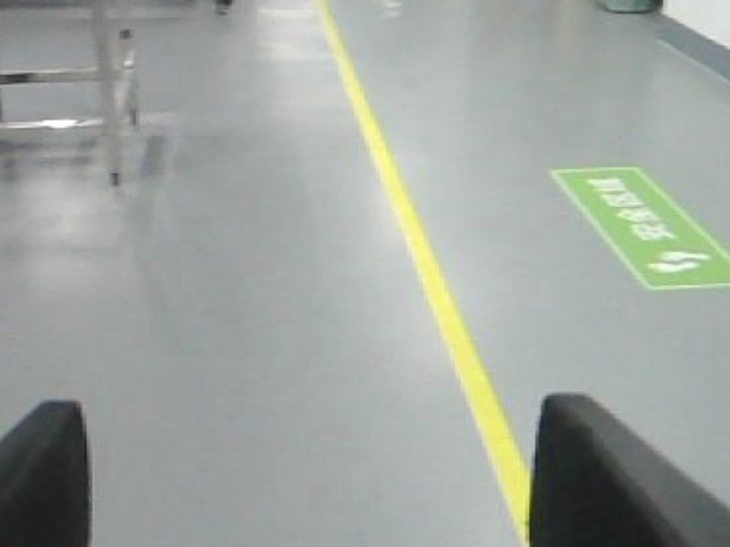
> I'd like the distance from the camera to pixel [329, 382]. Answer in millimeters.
The camera is 1923 mm from pixel [329, 382].
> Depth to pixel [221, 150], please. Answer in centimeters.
307 cm, roughly.
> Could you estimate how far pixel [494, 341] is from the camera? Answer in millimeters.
Roughly 2076 mm from the viewpoint.
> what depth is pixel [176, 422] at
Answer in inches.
That's 71 in.
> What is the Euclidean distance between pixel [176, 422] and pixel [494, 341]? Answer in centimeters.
Roughly 69 cm in a straight line.
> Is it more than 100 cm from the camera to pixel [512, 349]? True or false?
True.
